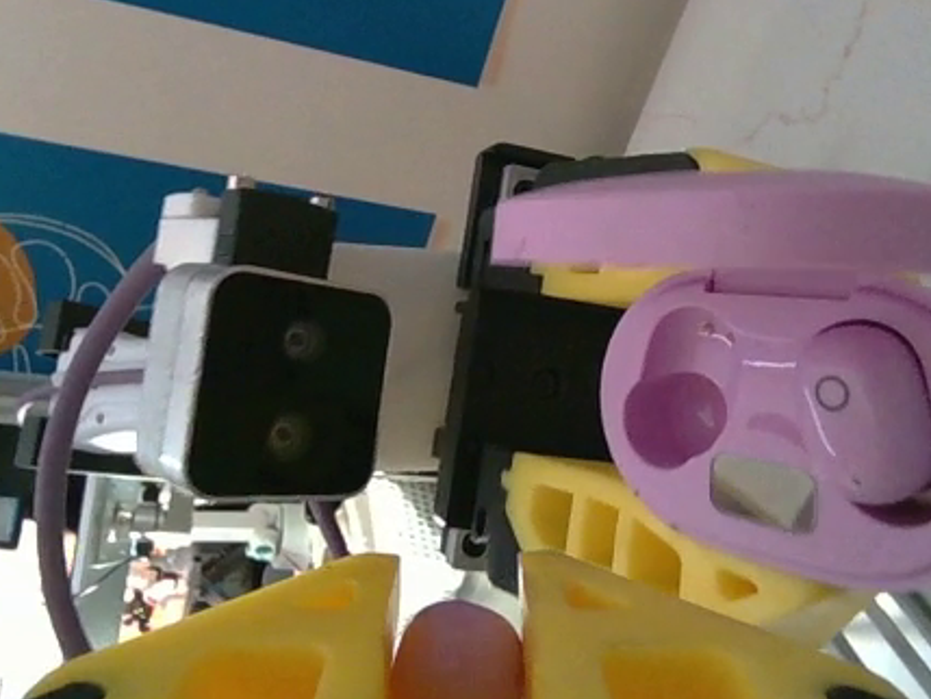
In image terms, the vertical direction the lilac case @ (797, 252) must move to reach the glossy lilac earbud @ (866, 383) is down.
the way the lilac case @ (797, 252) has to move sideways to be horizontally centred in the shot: left.
